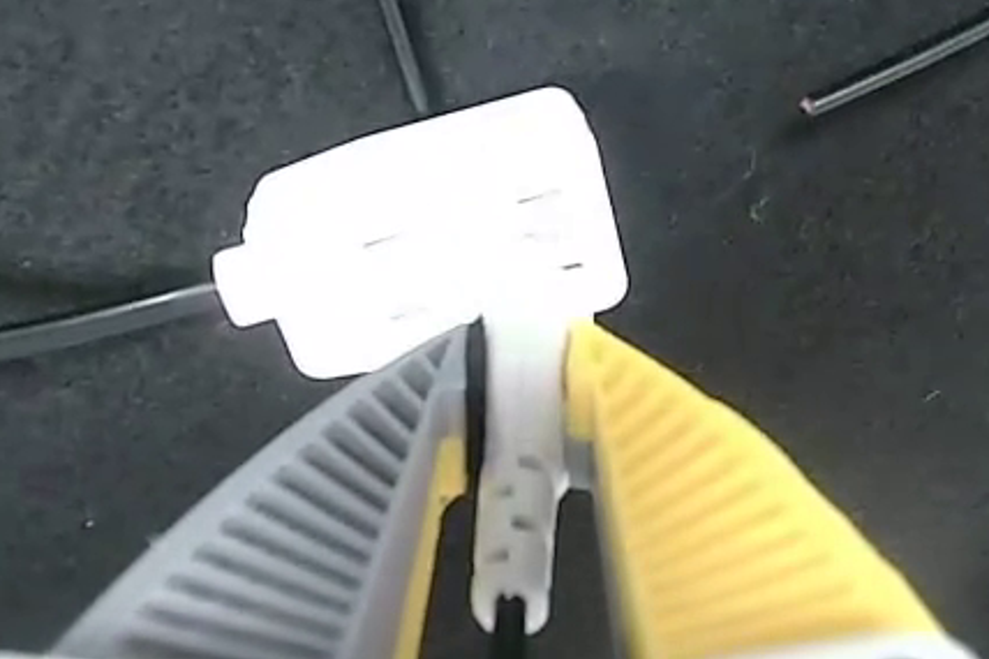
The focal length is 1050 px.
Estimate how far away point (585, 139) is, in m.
0.150
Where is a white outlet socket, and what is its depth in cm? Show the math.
Position in the image: (428, 232)
Opposite edges: (218, 293), (606, 189)
Size in pixels = √((606 - 218)² + (293 - 189)²) = 402 px
Real size ≈ 6.0 cm
Depth = focal length × real size / size in pixels = 1050 × 6.0 / 402 = 15.7 cm
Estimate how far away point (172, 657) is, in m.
0.078
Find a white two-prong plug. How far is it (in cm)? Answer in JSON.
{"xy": [525, 463], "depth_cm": 12.5}
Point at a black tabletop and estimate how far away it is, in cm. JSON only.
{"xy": [876, 415], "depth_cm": 20.6}
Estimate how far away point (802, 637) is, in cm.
8.2
